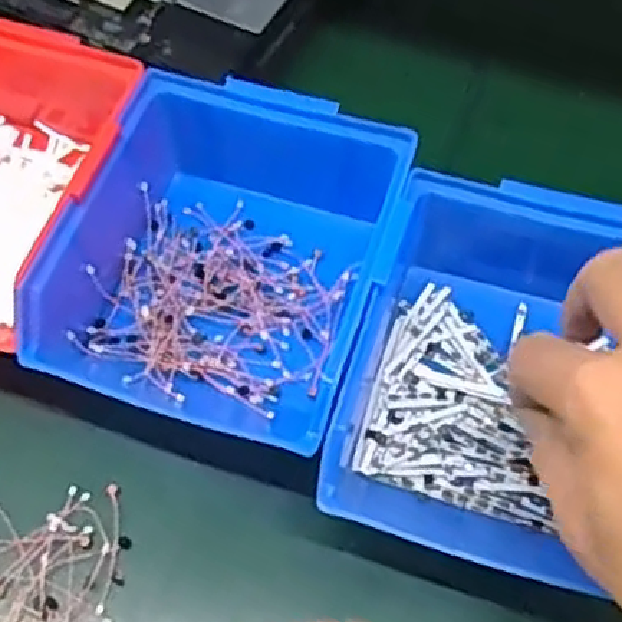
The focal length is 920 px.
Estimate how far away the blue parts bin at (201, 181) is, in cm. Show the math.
Endpoints: (258, 85), (153, 413)
Real span: about 14.2 cm
Span in pixels = sqrt((258 - 153)^2 + (413 - 85)^2) = 344 px
Distance from the camera = focal length * real span / span in pixels = 920 * 14.2 / 344 = 38.0 cm
